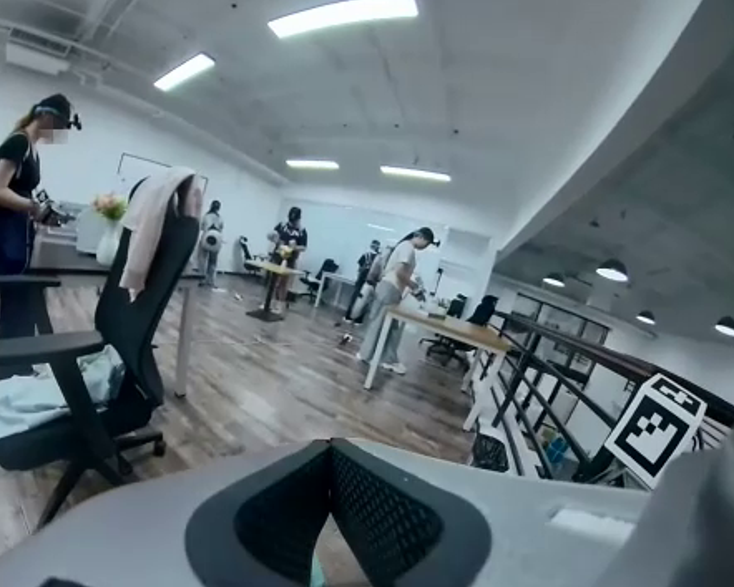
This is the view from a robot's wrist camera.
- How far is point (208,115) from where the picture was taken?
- 353.7 cm
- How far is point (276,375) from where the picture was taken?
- 182.8 cm
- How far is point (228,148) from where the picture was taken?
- 420.8 cm
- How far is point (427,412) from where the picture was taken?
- 201.5 cm
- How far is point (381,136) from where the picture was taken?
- 455.2 cm
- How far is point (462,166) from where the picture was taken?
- 475.7 cm
